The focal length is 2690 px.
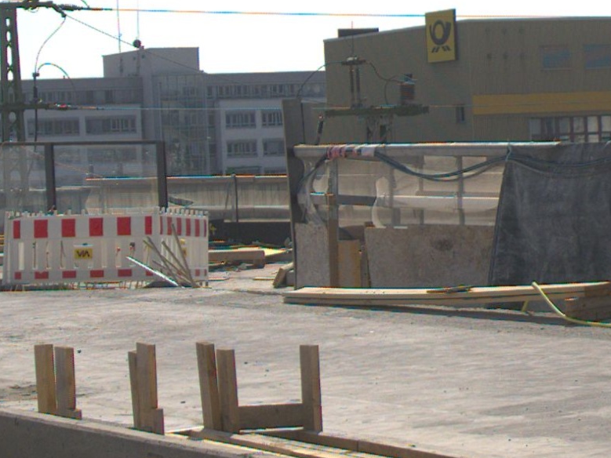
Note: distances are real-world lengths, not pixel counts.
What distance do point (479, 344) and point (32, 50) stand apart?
41613 mm

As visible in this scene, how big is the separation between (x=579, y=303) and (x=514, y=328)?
2744mm

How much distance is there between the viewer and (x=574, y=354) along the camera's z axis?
18.8 m

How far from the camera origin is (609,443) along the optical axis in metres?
14.3

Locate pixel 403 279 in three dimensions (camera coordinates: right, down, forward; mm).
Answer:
(961, 491, 26295)

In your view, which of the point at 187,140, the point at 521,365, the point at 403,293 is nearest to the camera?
the point at 521,365

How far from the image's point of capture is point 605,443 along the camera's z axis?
14396 millimetres

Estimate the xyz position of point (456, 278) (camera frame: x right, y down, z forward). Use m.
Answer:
(1.43, 0.47, 25.46)

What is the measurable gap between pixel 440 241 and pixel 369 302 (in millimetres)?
2013

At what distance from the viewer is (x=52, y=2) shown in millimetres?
60894

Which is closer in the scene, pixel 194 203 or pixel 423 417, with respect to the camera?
pixel 423 417

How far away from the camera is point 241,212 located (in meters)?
45.2

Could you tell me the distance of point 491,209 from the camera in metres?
24.9

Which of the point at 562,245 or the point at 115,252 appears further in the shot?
the point at 115,252

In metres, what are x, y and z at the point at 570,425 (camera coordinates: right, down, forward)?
(1.48, 1.09, 15.07)

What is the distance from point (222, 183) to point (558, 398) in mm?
29031

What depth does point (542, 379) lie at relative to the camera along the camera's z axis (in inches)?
686

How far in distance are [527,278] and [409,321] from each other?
2.25 m

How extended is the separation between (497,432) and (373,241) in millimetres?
12380

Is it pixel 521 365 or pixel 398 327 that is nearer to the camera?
pixel 521 365

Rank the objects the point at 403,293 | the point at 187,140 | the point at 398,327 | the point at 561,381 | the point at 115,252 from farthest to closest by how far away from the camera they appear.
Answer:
the point at 187,140
the point at 115,252
the point at 403,293
the point at 398,327
the point at 561,381

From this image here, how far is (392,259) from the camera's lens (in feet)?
86.6

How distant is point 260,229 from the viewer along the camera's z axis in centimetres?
4506
